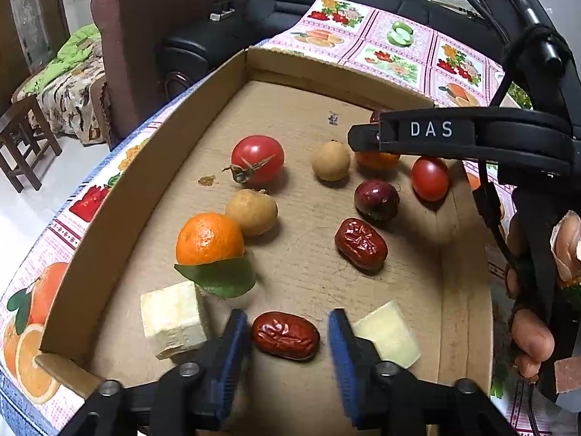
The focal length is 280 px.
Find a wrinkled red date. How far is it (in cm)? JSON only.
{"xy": [282, 334], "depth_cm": 11.5}
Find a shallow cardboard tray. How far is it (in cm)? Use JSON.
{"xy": [287, 423], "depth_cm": 11.0}
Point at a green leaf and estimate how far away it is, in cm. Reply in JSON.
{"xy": [227, 278], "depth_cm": 11.7}
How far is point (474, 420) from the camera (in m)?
0.050
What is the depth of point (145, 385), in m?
0.071
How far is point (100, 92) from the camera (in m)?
0.948
